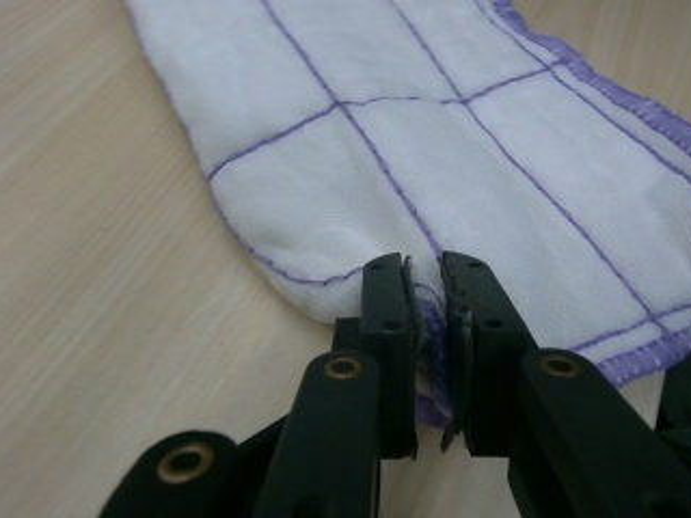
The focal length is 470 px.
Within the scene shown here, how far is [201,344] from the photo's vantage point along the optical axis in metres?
0.121

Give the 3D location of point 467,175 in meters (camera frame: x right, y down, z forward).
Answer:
(0.035, -0.024, 0.133)

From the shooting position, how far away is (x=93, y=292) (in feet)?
0.417

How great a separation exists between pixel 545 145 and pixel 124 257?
13.1 centimetres

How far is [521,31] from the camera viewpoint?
0.178 meters

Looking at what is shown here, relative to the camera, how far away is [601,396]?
2.28 inches

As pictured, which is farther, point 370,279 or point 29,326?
point 29,326

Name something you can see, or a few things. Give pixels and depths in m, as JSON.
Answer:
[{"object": "cloth", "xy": [467, 139], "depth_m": 0.148}]

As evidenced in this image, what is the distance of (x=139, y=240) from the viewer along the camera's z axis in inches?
5.29

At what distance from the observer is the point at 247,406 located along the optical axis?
0.372ft

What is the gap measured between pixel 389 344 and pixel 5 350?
101 millimetres

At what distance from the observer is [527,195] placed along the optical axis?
13.1 cm

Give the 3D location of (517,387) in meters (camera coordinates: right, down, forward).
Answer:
(0.025, 0.019, 0.066)

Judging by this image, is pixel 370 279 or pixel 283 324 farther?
pixel 283 324

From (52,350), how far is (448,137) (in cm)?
12.4

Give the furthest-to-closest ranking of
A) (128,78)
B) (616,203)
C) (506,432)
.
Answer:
(128,78)
(616,203)
(506,432)

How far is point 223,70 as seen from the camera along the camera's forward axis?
0.516ft

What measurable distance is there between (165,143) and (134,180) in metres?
0.015
